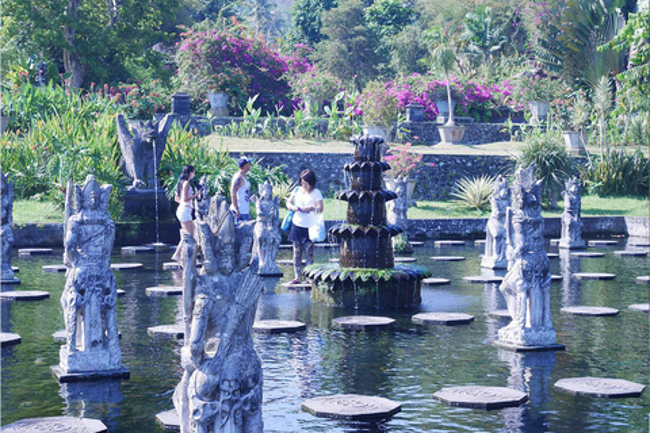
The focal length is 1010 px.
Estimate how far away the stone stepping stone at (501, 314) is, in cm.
1218.0
